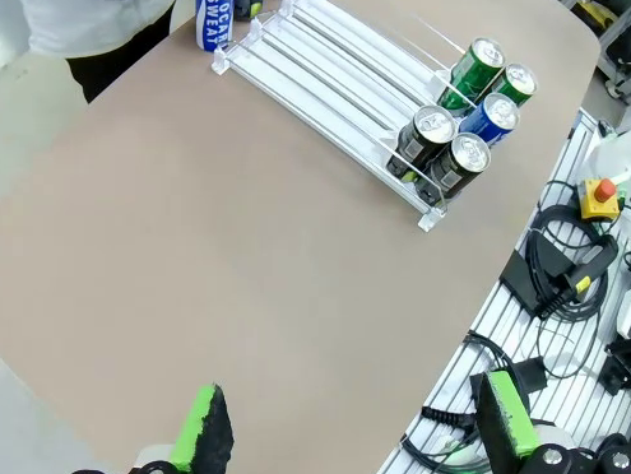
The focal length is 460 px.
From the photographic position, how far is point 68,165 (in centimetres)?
54.2

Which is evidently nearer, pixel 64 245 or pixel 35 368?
pixel 35 368

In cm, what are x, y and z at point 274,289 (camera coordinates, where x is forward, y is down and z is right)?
(54.9, 6.3, -4.9)

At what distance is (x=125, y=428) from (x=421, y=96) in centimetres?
60.7

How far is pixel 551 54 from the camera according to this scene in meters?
0.783

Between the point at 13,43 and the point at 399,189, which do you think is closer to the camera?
the point at 399,189

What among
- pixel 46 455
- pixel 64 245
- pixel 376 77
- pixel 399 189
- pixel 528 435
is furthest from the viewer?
pixel 46 455

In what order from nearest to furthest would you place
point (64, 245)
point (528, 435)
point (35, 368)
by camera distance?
point (528, 435)
point (35, 368)
point (64, 245)

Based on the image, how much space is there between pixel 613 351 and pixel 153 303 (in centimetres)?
73.9

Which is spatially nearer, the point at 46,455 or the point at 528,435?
the point at 528,435

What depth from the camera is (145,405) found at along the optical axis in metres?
0.482

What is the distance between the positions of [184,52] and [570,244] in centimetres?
78.0

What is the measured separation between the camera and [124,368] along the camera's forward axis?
1.604ft

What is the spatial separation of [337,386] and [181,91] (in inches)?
17.34

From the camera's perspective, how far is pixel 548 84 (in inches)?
29.58

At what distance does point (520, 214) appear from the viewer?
0.651 metres

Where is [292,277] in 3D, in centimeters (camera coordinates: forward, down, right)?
(55.8, 4.8, -2.8)

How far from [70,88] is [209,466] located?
5.861 feet

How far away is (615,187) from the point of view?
2.483ft

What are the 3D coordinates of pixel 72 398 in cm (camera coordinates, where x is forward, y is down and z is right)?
(46.7, 18.6, -28.6)

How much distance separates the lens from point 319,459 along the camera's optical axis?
500 millimetres

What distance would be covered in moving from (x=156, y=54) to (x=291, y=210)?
0.309m

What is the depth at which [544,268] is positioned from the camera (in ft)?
2.578
